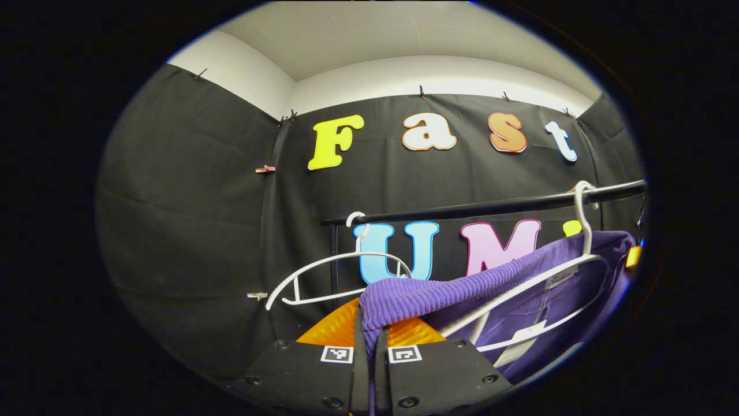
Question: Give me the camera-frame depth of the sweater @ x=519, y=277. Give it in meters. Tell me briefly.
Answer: Close to 0.10 m.

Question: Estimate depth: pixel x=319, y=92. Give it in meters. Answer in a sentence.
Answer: I'd say 1.47 m.

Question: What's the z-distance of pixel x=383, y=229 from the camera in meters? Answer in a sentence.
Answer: The camera is 0.70 m from pixel x=383, y=229.

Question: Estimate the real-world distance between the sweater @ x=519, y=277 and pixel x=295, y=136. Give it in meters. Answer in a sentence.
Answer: My estimate is 1.16 m.

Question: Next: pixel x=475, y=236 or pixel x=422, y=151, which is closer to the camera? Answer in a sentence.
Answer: That would be pixel x=475, y=236.

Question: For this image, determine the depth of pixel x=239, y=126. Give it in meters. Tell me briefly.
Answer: Estimated at 0.73 m.

